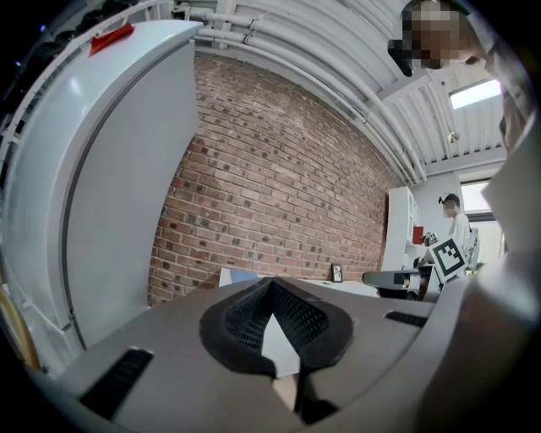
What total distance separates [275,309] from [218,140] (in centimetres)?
89.2

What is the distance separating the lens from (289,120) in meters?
0.894

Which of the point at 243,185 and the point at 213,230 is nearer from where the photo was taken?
the point at 213,230

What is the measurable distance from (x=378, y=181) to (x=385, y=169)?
1.447 ft

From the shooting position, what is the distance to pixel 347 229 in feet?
3.449

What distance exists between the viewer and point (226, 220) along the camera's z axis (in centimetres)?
71.2

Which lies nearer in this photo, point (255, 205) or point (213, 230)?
point (213, 230)

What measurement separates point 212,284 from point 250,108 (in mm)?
1227

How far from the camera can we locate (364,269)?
3.755ft

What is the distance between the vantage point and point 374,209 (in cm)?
123.7

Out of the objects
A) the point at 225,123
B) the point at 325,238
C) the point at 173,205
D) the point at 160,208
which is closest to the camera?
the point at 160,208

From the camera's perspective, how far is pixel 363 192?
3.836 ft

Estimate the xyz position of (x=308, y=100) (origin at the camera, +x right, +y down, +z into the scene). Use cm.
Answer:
(38.2, -116.9, 98.9)

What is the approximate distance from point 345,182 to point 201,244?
1.251 meters

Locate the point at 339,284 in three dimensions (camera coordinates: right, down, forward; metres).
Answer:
(0.554, 0.541, 0.878)

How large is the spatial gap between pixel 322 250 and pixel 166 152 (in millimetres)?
1123

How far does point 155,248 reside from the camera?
56.4 cm

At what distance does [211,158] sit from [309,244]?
34.37 inches

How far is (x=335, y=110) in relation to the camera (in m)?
1.126

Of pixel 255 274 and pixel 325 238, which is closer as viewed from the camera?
pixel 255 274

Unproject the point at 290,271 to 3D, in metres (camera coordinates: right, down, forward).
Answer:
(0.141, 0.381, 0.836)

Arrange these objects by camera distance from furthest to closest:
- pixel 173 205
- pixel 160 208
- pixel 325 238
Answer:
pixel 325 238 → pixel 173 205 → pixel 160 208

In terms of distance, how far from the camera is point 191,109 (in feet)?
1.418
